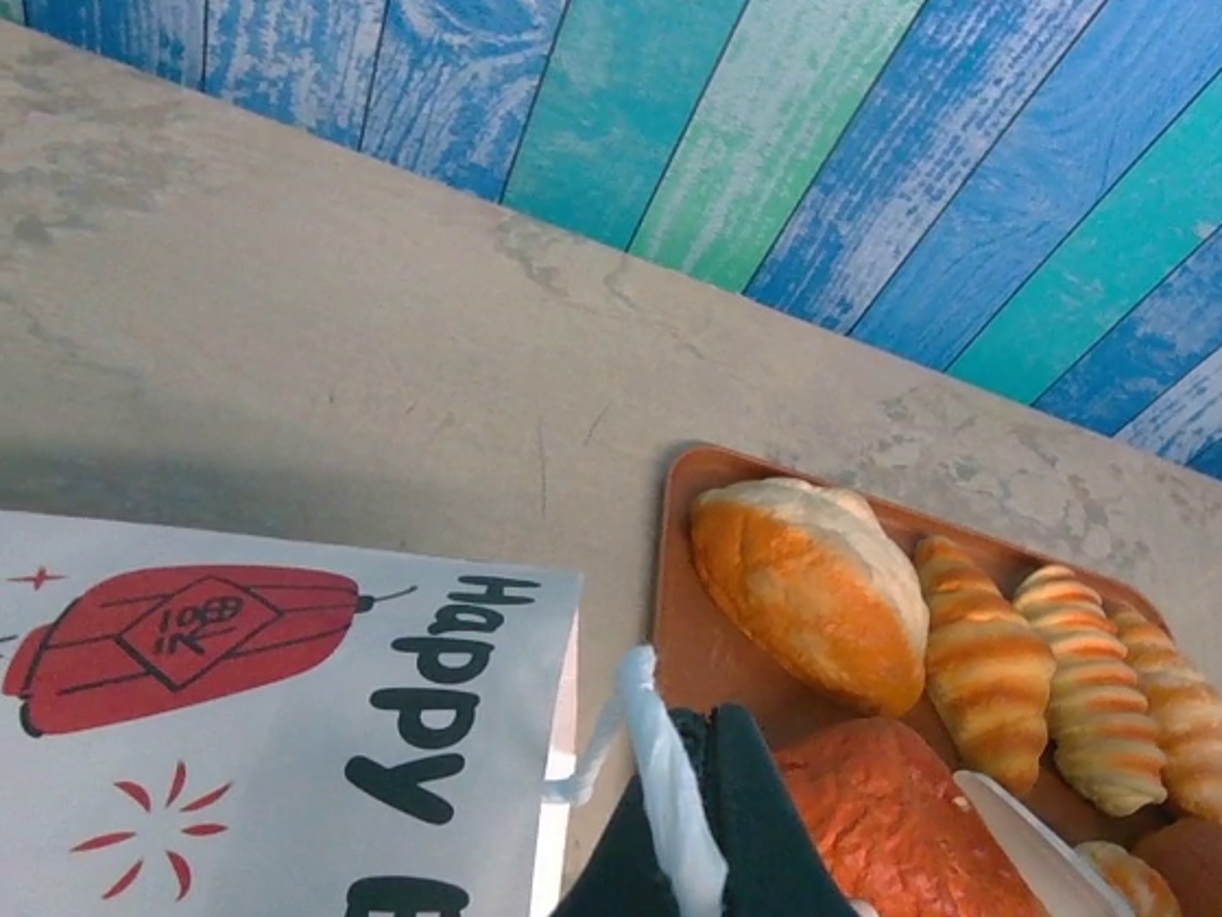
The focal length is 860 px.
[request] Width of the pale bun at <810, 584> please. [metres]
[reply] That'd be about 0.090 m.
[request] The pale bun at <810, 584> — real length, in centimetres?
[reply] close to 14.4 cm
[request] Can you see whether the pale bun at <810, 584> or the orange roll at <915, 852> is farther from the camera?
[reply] The pale bun is deeper.
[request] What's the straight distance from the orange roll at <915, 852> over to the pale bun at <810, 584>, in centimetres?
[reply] It's about 13.3 cm.
